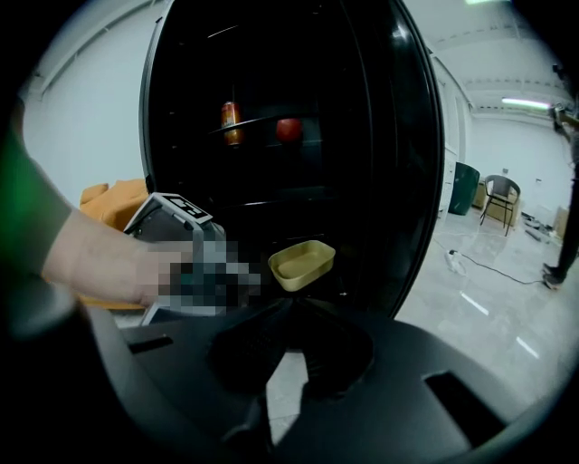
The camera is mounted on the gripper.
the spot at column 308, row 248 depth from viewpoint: 409 mm
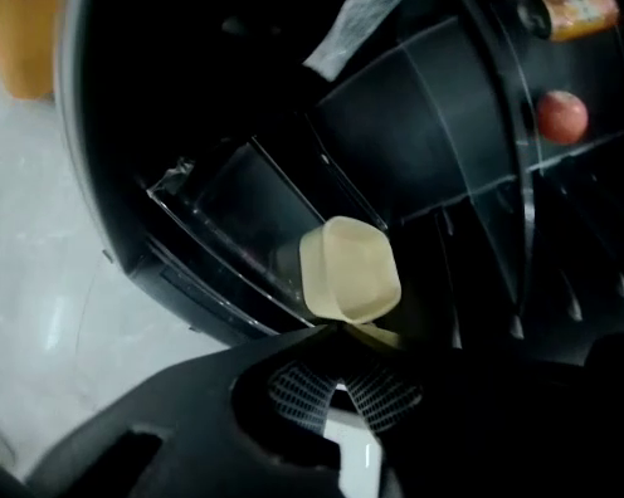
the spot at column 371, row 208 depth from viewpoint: 372 mm
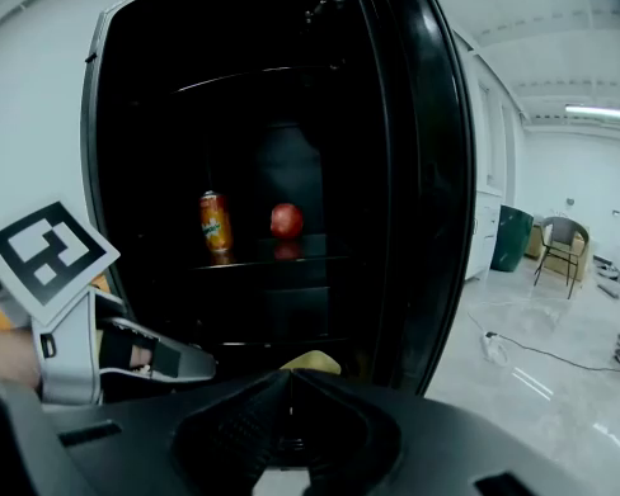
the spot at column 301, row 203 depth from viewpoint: 469 mm
